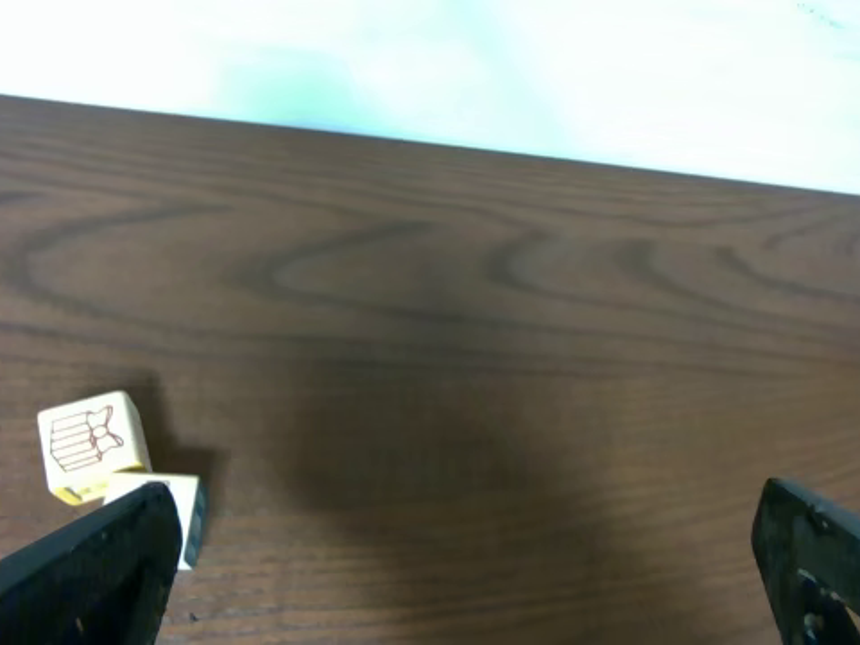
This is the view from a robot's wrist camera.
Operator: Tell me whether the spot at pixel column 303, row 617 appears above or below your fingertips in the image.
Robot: below
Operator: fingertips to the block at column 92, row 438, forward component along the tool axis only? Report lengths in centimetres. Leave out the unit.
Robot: 10.4
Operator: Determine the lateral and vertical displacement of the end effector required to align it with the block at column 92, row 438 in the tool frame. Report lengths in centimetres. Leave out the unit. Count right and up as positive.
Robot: [-13.5, -5.8]
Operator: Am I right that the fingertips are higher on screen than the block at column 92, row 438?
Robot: no
